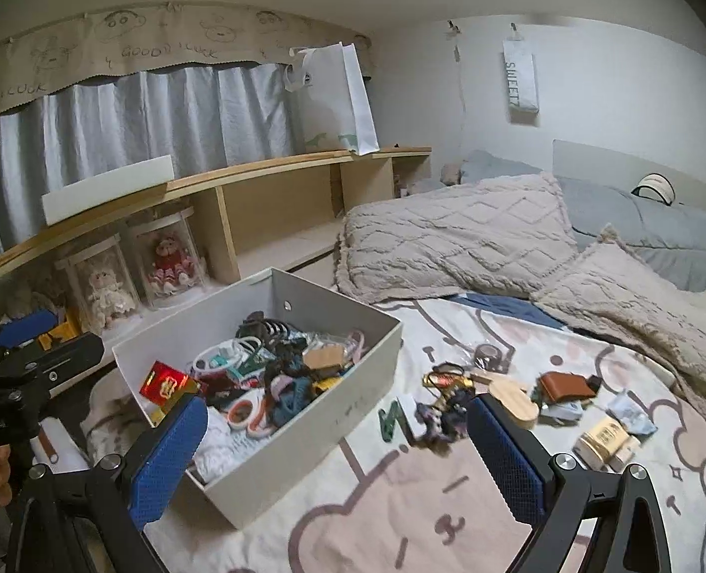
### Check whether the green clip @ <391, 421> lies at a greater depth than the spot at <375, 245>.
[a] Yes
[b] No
[b]

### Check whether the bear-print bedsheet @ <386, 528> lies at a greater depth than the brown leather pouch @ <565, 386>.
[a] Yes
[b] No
[b]

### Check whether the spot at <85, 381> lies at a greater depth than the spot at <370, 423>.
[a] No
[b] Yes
[b]

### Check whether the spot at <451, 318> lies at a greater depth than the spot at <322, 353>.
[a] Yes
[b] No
[a]

